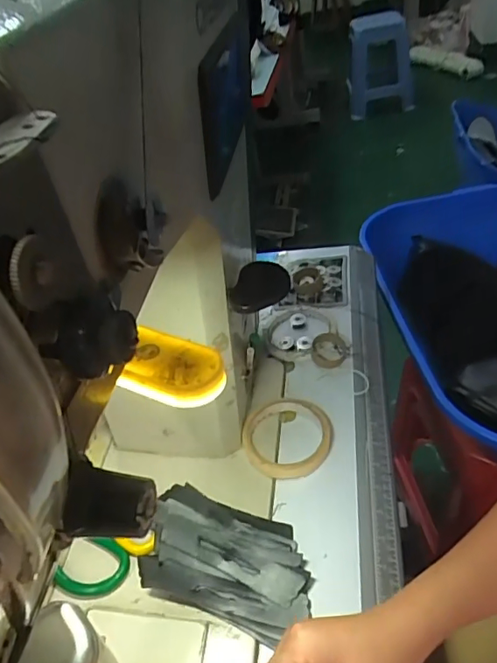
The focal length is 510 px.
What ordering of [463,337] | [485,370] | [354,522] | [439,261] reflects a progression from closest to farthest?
[354,522]
[485,370]
[463,337]
[439,261]

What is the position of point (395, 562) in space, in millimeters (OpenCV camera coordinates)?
(128, 201, 444)

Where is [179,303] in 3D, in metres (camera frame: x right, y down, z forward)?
(-0.053, -0.022, 0.393)

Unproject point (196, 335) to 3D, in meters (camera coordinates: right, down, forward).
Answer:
(-0.043, 0.003, 0.418)

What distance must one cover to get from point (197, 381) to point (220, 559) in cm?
26.7

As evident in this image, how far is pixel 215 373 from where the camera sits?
0.232 m

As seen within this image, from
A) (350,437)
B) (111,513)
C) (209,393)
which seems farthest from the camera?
(350,437)

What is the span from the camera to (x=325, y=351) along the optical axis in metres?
0.619

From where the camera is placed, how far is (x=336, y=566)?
0.434m

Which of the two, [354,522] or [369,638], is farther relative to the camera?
[354,522]

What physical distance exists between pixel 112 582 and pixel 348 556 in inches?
8.00

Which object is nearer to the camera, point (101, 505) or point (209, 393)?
point (101, 505)

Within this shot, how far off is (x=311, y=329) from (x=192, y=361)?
0.424 m

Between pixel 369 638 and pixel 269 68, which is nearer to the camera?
pixel 369 638

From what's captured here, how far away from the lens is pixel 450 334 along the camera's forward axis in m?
0.825

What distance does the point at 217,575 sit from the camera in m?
0.427

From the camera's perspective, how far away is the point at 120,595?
0.432 metres

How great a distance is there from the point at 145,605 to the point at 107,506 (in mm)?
324

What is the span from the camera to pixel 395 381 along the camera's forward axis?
95.7cm

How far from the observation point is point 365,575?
0.429 metres

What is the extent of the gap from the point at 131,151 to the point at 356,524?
379 millimetres

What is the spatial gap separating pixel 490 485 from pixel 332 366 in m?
0.375

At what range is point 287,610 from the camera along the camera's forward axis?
0.406 metres
